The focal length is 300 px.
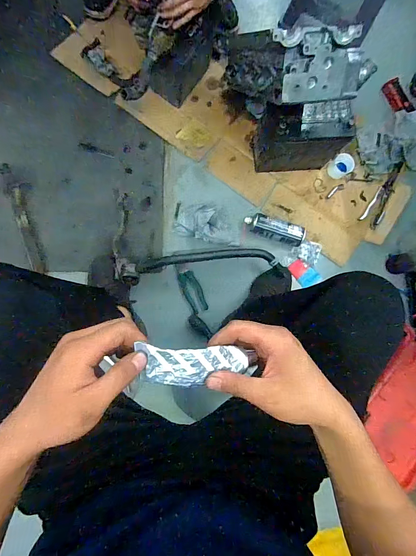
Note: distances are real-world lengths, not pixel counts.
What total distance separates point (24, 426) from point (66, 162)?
873 mm

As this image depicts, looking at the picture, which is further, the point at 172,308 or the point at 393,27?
the point at 393,27

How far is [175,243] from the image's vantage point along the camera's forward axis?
908 millimetres

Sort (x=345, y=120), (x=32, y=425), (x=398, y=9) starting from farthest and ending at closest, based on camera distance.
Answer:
1. (x=398, y=9)
2. (x=345, y=120)
3. (x=32, y=425)

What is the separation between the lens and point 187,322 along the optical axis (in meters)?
0.896

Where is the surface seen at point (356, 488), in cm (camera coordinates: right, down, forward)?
(15.7, 22.3, 31.7)

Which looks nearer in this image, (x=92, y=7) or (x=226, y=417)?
(x=226, y=417)

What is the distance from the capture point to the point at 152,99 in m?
0.965

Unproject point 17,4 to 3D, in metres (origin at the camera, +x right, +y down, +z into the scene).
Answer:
(-0.560, -0.802, 0.876)

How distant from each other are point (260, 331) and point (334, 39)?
63.9 centimetres

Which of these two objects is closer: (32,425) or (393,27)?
(32,425)

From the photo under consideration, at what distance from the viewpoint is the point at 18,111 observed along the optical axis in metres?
0.988

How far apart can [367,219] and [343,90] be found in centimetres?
44.6

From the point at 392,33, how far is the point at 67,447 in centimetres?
200.2

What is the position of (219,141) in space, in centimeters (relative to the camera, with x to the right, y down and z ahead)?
(3.9, -44.8, 97.8)

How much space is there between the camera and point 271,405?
0.951 ft

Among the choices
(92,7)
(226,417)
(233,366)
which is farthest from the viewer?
(92,7)

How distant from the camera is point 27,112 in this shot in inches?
39.09

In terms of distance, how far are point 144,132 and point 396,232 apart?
89.4cm

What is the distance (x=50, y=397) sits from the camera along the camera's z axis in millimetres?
261

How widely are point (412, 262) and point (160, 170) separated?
86.4 cm

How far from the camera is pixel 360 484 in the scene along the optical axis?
12.30 inches

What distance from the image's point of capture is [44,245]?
879 millimetres
